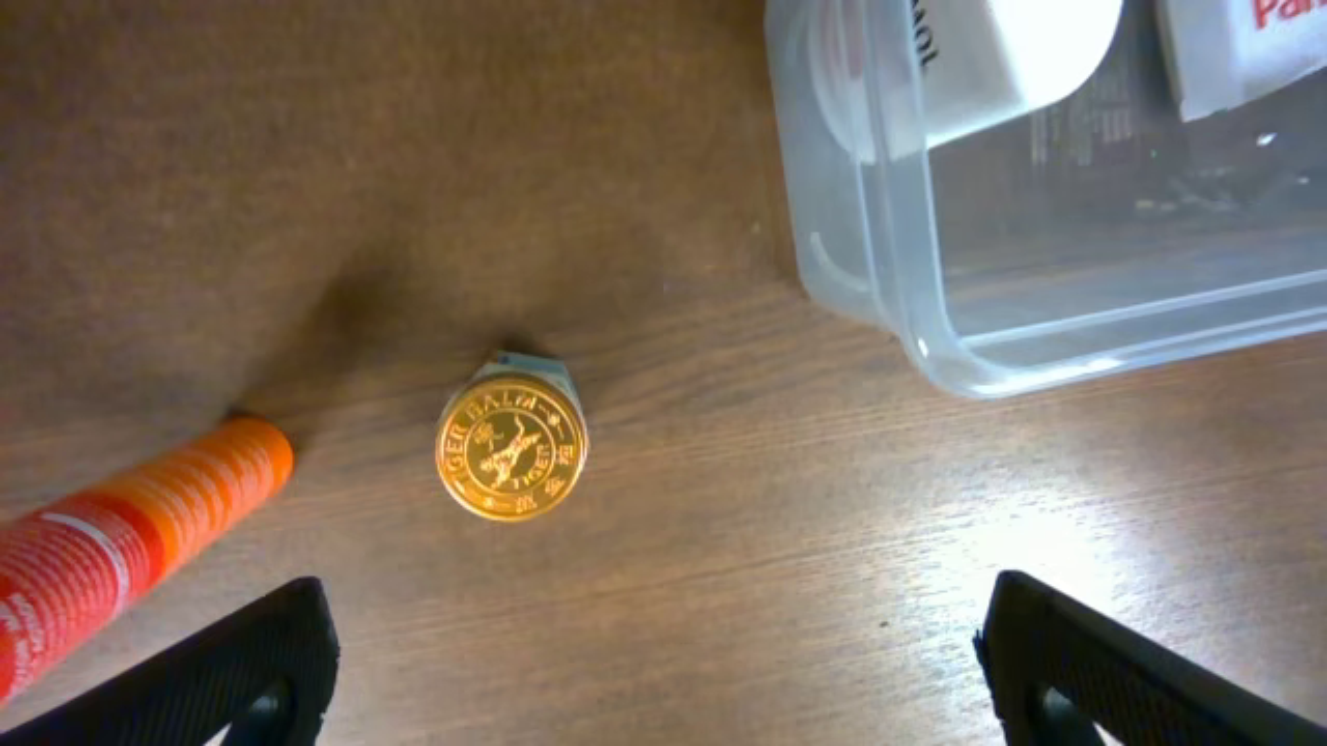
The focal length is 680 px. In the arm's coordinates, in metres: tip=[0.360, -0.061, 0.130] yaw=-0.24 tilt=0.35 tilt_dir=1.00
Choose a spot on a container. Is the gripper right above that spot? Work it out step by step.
Container: pixel (1085, 245)
Where the gripper would land: (614, 421)
Offset right in the image ≈ 0.172 m
Offset up in the image ≈ 0.063 m
Image right, in the arm's axes = (cos(yaw), sin(yaw)) = (cos(-0.24), sin(-0.24)) = (0.971, -0.238)
Image up, in the arm's axes = (-sin(yaw), cos(yaw)) = (0.238, 0.971)
Move = offset right × image right + offset up × image up = 0.172 × (0.971, -0.238) + 0.063 × (0.238, 0.971) = (0.182, 0.020) m
Target = tip + move = (0.360, -0.061) + (0.182, 0.020) = (0.542, -0.041) m
Distance to move = √(0.182² + 0.020²) = 0.183 m
Lined up (within 0.02 m)? 0.183 ≥ 0.02, so no
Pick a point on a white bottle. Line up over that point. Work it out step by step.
White bottle: pixel (1010, 52)
Where the gripper would land: (614, 421)
Offset right in the image ≈ 0.073 m
Offset up in the image ≈ 0.092 m
Image right, in the arm's axes = (cos(yaw), sin(yaw)) = (cos(-0.24), sin(-0.24)) = (0.971, -0.238)
Image up, in the arm's axes = (-sin(yaw), cos(yaw)) = (0.238, 0.971)
Move = offset right × image right + offset up × image up = 0.073 × (0.971, -0.238) + 0.092 × (0.238, 0.971) = (0.093, 0.072) m
Target = tip + move = (0.360, -0.061) + (0.093, 0.072) = (0.453, 0.011) m
Distance to move = √(0.093² + 0.072²) = 0.118 m
Lined up to begin with (within 0.02 m)? 0.118 ≥ 0.02, so no
